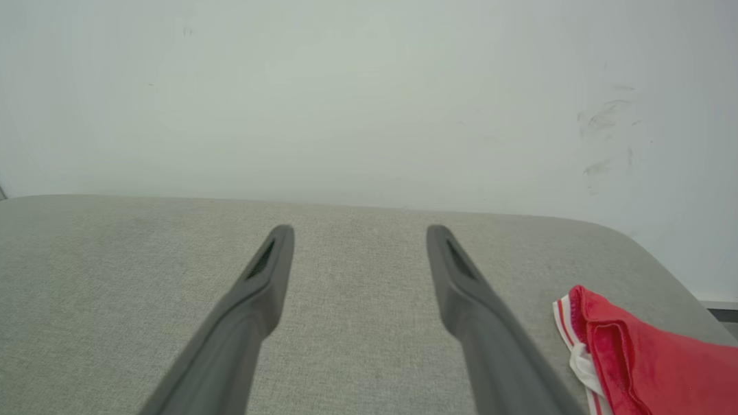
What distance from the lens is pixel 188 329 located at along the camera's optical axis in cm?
29.7

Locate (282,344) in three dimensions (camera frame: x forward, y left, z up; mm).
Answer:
(285, 75, -118)

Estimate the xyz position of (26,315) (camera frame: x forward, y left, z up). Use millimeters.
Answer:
(304, 338, -107)

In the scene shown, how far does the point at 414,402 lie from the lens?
0.25m

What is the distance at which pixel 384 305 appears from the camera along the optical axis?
0.33m

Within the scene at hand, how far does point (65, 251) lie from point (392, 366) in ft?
1.41

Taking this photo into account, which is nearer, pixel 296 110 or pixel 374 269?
pixel 374 269

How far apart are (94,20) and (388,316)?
0.76 meters

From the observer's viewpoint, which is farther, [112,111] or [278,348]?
[112,111]

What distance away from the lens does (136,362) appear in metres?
0.27

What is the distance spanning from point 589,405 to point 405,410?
0.14 metres

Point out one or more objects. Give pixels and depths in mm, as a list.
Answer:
- garment [672, 391]: 222 mm

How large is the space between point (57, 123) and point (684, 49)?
47.38 inches

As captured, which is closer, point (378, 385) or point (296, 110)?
point (378, 385)

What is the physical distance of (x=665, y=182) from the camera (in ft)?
2.05

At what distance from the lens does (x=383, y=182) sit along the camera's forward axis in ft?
2.26

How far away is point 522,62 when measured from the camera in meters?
0.56

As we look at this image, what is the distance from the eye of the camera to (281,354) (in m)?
0.28
